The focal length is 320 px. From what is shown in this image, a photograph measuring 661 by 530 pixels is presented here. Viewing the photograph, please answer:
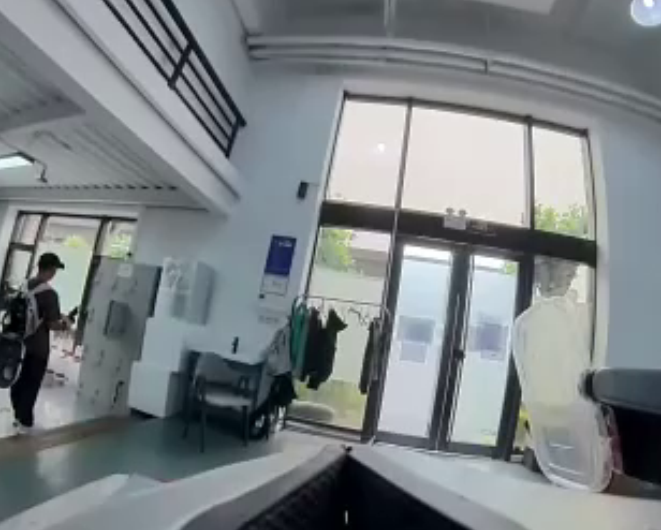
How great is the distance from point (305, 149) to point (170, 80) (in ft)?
5.703

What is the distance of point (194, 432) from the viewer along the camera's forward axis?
2.695m

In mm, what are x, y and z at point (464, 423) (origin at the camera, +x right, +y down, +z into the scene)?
(1493, 1756, 3186)

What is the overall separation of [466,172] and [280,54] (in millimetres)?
2899

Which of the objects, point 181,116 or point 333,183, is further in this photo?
point 333,183

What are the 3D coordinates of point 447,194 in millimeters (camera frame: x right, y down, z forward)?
(1424, -881, 3810)

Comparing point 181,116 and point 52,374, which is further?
point 52,374

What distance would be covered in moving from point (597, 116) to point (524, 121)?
105.8 cm

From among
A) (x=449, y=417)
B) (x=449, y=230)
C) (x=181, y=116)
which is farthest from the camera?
(x=449, y=230)

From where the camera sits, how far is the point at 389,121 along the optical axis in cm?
415.9

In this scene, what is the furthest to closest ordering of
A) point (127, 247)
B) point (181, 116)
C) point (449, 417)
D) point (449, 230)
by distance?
point (127, 247) → point (449, 230) → point (449, 417) → point (181, 116)

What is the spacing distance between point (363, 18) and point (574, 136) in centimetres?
336.0

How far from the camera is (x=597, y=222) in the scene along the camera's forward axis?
11.050 ft

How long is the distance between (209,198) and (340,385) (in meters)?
2.500

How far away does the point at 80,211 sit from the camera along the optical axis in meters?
4.436

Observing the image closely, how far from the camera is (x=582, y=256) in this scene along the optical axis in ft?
11.046

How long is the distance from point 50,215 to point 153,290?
3.493 m

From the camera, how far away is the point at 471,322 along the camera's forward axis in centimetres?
344.2

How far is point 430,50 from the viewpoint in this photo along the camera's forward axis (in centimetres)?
356.1

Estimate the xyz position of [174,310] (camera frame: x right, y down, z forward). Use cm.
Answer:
(-164.8, 46.1, 322.3)

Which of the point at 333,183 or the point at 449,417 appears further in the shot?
the point at 333,183

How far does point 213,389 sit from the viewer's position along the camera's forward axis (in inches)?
109.61

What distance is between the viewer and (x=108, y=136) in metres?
2.661
